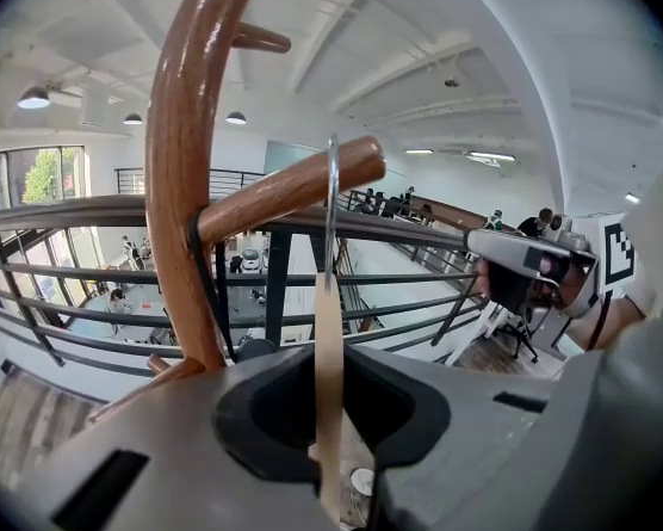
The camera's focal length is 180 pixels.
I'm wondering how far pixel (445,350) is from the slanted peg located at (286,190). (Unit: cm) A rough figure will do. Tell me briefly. Close to 181 cm.
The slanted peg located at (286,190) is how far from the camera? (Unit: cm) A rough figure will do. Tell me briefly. About 6 cm.
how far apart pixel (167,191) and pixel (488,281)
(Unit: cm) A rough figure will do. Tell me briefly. Somewhere around 29 cm.
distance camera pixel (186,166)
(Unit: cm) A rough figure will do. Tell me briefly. 6 cm, roughly.
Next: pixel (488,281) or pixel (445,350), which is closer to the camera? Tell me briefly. The closer one is pixel (488,281).
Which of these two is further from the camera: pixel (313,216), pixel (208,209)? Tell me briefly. Pixel (313,216) is deeper.
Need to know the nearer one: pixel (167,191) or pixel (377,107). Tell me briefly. pixel (167,191)
